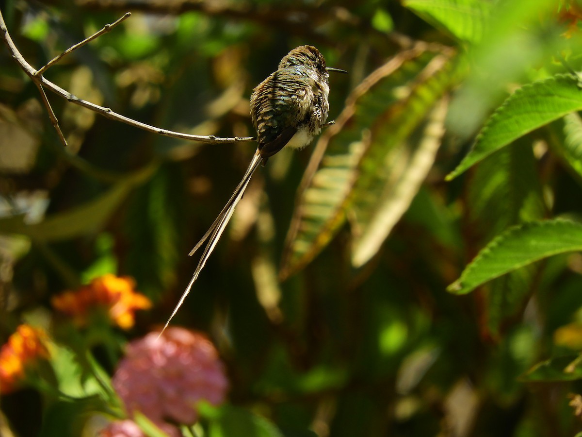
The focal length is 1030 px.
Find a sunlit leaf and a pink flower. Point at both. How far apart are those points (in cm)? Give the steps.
Sunlit leaf: pixel (363, 147), depth ≈ 44.1 cm
Pink flower: pixel (169, 376), depth ≈ 47.6 cm
Gap across the image ≈ 13.5 cm
Depth gap = 47.6 − 44.1 = 3.5 cm
Straight-line distance = √(gap across the image² + depth gap²) = √(13.5² + 3.5²) = 13.9 cm
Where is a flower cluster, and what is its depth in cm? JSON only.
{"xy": [104, 299], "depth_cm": 48.3}
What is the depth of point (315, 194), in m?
0.43
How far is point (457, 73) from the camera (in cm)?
45.9
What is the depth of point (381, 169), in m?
0.45
